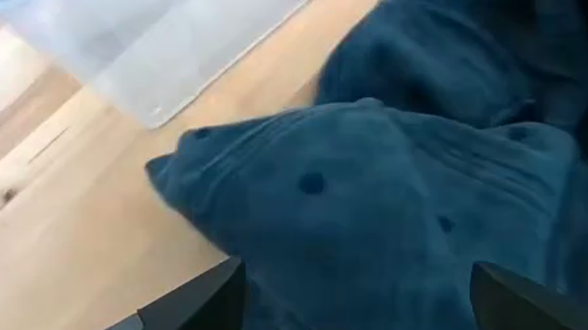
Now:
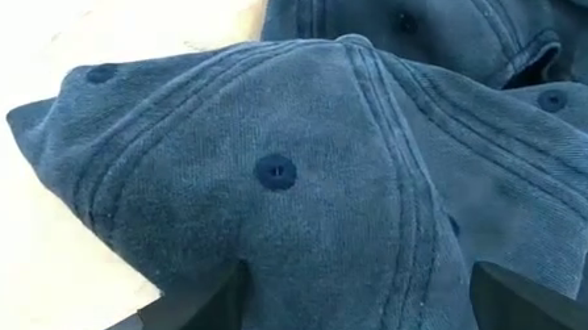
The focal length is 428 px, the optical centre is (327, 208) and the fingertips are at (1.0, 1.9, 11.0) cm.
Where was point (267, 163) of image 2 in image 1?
[307, 179]
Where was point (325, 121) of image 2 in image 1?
[347, 153]
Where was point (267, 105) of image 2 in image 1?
[307, 144]
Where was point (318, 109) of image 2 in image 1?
[342, 145]
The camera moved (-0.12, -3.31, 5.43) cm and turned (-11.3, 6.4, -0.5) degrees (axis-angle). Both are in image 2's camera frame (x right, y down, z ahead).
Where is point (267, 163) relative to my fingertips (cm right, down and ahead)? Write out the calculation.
Same point in image 1: (307, 179)
Lens distortion: small
With the camera's turn undone = (307, 179) rotated by (11.3, -6.4, 0.5) degrees = (258, 91)
Parallax in y = 91 − 163 = -72 px
Pixels from centre = 91 − 208 = -117 px
Depth = (focal length × move down − pixels from centre × move ahead) ÷ parallax = (428 × (-3.31) − (-117) × 5.43) ÷ (-72) = (-1416.68 − (-635.31)) ÷ (-72) = -781.37 ÷ (-72) = 10.9 cm
Right of the camera = (x − centre x) × depth ÷ focal length = (267 − 327) × 10.9 ÷ 428 = -1.5 cm
Down from the camera = (y − centre y) × depth ÷ focal length = (163 − 208) × 10.9 ÷ 428 = -1.1 cm
From the fingertips = (right, down, depth) − fingertips = (-1.5, -1.1, 10.9) − (1.0, 1.9, 11.0) = (-2.5, -3.0, -0.1) cm
Would the fingertips close on that exact spot? no
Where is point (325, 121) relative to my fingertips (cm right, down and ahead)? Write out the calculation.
Same point in image 1: (347, 153)
Lens distortion: small
With the camera's turn undone = (347, 153) rotated by (11.3, -6.4, 0.5) degrees = (300, 64)
Parallax in y = 64 − 121 = -57 px
Pixels from centre = 64 − 208 = -144 px
Depth = (focal length × move down − pixels from centre × move ahead) ÷ parallax = (428 × (-3.31) − (-144) × 5.43) ÷ (-57) = (-1416.68 − (-781.92)) ÷ (-57) = -634.76 ÷ (-57) = 11.1 cm
Right of the camera = (x − centre x) × depth ÷ focal length = (325 − 327) × 11.1 ÷ 428 = -0.1 cm
Down from the camera = (y − centre y) × depth ÷ focal length = (121 − 208) × 11.1 ÷ 428 = -2.3 cm
From the fingertips = (right, down, depth) − fingertips = (-0.1, -2.3, 11.1) − (1.0, 1.9, 11.0) = (-1.1, -4.2, 0.1) cm
Would the fingertips close on that exact spot? no
